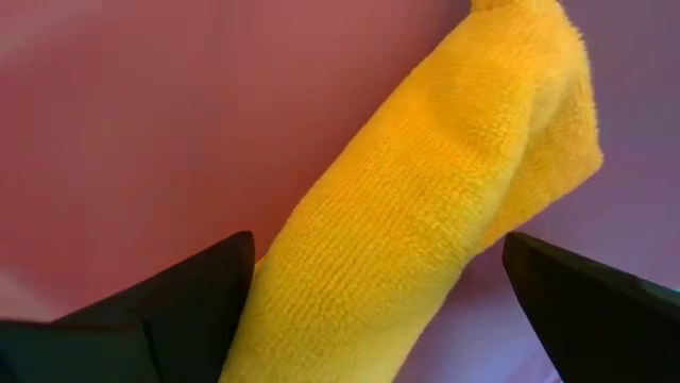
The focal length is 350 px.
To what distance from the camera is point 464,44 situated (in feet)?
0.362

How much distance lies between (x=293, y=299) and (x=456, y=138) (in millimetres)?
64

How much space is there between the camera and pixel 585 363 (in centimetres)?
7.5

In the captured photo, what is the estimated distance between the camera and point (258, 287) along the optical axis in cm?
9.3

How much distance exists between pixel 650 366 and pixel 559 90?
7.9 centimetres

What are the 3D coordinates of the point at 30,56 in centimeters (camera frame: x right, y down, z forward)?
(-10.0, -4.4, 11.0)

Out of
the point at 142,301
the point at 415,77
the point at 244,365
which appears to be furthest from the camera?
the point at 415,77

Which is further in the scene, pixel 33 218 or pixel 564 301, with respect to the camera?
pixel 33 218

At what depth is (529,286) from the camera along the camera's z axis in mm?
93

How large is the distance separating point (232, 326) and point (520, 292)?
0.079 metres

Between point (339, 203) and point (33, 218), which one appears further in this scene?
point (33, 218)

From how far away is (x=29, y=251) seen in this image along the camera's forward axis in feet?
0.400

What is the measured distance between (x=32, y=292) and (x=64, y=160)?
0.166ft

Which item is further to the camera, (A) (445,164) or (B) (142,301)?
(A) (445,164)

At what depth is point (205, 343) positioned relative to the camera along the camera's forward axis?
0.252 ft

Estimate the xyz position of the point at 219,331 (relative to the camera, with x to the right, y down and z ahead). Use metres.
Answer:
(-0.029, 0.033, 0.081)

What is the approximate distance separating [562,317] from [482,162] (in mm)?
43

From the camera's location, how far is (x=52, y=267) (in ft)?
0.409

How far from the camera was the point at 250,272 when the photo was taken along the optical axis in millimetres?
98

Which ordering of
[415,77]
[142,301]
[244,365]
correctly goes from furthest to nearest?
[415,77] → [244,365] → [142,301]

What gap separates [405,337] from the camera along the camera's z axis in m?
0.098

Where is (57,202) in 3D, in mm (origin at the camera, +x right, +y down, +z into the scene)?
(-100, 3, 121)

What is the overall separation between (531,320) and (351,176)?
0.063 metres
